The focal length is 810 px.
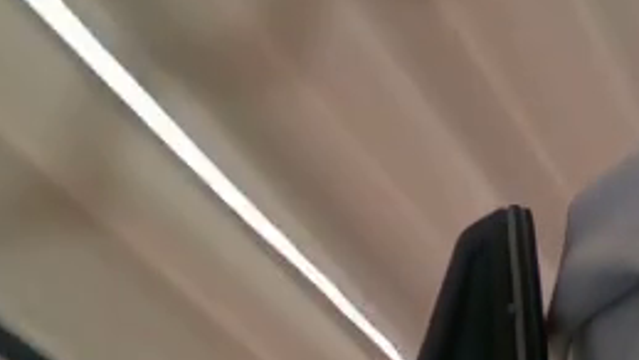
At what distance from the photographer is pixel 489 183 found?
82.1 centimetres

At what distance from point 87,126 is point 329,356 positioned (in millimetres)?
341

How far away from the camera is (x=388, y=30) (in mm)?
733

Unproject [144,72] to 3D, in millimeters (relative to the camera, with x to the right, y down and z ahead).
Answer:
(-136, -85, 708)

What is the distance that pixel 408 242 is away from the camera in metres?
0.830

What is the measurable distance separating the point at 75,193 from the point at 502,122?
0.394 m

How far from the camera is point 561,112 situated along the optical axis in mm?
804

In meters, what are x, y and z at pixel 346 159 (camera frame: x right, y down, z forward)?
(0.029, -0.019, 0.776)

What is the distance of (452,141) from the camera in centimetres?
79.1

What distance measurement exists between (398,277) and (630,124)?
29.8cm

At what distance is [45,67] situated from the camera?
0.685 meters

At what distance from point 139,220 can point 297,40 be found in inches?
8.42

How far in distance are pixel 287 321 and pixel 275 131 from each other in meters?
0.208

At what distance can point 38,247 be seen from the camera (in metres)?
0.778

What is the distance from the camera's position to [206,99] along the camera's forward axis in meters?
0.728

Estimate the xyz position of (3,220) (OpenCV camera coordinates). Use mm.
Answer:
(-265, 38, 762)

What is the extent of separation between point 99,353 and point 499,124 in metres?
0.453

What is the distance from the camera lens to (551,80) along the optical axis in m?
0.786
